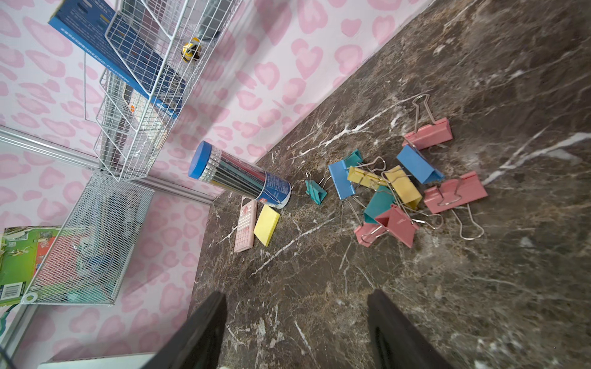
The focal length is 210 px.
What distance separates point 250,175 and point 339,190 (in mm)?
192

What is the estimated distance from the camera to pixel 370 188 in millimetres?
315

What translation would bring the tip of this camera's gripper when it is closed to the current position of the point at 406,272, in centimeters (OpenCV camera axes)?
(13.2, 4.4, 14.6)

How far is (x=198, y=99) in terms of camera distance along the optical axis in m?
0.540

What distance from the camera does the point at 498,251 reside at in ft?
0.618

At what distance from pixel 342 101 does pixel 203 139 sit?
1.478 ft

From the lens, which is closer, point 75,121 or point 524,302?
point 524,302

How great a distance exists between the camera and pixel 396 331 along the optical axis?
0.228ft

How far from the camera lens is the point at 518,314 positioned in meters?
0.169

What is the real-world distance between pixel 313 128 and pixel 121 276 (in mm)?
679

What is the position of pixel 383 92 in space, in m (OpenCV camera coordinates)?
(0.155, -0.147, 0.353)

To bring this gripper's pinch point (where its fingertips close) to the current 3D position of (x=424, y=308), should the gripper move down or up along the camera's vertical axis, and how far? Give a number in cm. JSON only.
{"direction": "down", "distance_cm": 7.0}

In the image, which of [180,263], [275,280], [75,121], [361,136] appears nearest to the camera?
[361,136]

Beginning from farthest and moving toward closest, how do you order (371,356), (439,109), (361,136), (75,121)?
1. (75,121)
2. (361,136)
3. (439,109)
4. (371,356)

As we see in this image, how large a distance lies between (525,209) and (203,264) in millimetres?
827

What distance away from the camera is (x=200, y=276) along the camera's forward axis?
0.744 m

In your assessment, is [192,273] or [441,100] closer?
[441,100]

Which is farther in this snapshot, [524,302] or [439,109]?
[439,109]

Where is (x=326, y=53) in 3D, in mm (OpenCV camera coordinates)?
(72, -263, 443)

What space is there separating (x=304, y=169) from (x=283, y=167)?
9.1 centimetres

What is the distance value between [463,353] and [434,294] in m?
0.047

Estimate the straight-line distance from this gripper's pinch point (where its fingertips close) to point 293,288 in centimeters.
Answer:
30.2

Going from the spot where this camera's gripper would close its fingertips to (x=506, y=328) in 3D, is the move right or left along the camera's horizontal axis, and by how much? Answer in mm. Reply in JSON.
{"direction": "right", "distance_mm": 176}

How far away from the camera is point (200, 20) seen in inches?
10.23

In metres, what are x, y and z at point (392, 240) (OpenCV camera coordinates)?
(0.128, 0.066, 0.266)

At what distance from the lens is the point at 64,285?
1.757 ft

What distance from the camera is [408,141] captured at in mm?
276
